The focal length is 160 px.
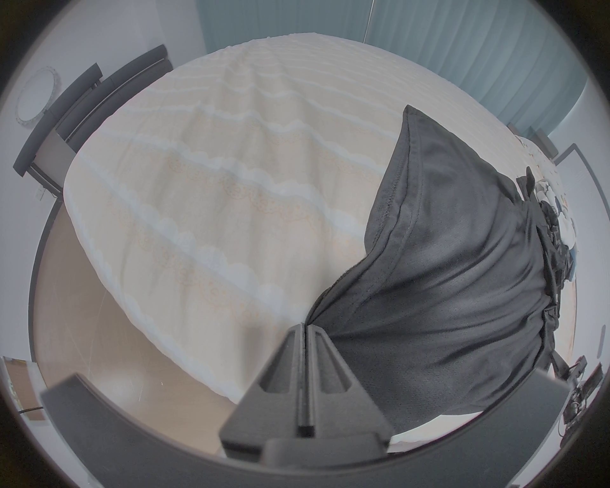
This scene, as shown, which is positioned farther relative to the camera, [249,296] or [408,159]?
[408,159]

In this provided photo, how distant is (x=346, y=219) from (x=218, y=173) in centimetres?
11.8

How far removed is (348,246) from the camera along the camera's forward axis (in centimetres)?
11.8

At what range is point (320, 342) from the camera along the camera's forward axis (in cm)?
7.5

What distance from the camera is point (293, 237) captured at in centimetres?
11.6

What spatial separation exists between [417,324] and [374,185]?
123mm

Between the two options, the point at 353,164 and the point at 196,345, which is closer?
the point at 196,345

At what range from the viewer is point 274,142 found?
14.6cm

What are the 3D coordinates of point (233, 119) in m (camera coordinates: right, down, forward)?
(-0.083, -0.147, 0.157)

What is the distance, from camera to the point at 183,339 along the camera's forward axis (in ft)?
0.30

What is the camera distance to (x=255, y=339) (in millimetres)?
95

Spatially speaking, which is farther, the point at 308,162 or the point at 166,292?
the point at 308,162

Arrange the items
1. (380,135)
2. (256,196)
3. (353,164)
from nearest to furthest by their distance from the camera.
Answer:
(256,196), (353,164), (380,135)

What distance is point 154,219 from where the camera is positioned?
4.50 inches

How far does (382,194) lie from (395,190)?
0.058ft

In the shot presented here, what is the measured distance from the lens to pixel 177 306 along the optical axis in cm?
9.7

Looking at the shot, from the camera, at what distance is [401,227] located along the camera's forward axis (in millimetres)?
120

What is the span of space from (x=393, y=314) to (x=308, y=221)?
0.09 meters

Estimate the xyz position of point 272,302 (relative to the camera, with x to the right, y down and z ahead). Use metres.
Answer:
(-0.021, 0.038, 0.102)

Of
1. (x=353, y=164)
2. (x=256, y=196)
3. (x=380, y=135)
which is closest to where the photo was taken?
(x=256, y=196)

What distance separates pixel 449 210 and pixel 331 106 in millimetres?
195

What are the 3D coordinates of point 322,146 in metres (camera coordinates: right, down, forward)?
(0.018, -0.096, 0.149)

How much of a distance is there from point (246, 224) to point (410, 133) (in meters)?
0.24
